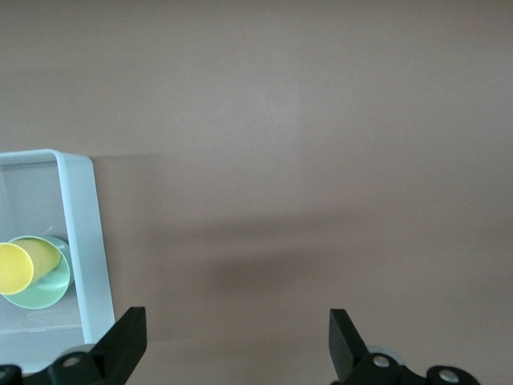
**Question:** Along the approach direction, how far is the yellow cup at (27,258) past the fingertips? Use a full sentence.
**Answer:** The remaining forward travel before the fingers are even with the yellow cup at (27,258) is 279 millimeters.

**Question:** Estimate how far the yellow cup at (27,258) sits to the left or right of the gripper tips. Use a full sentence.
**Answer:** In the left-right direction, the yellow cup at (27,258) is displaced from the claw by 327 millimeters to the left.

